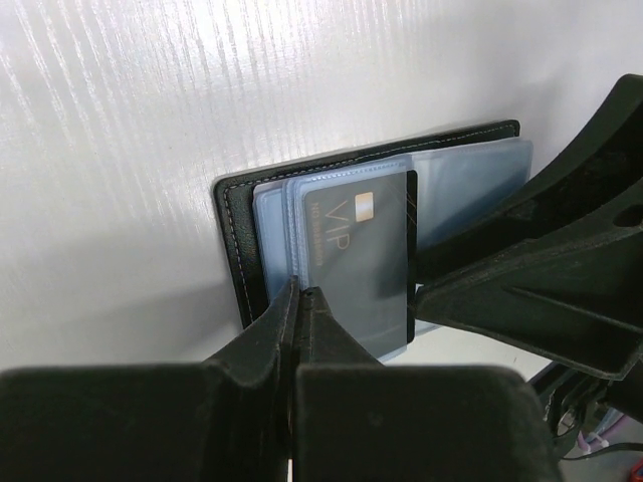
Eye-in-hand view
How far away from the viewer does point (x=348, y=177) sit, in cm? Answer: 14.5 cm.
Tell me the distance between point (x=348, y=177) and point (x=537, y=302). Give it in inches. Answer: 3.5 in.
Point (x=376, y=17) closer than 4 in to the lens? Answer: Nope.
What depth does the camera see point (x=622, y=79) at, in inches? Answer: 6.4 in.
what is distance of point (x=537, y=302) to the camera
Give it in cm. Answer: 15.3 cm.
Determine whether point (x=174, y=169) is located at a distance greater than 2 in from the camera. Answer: Yep.
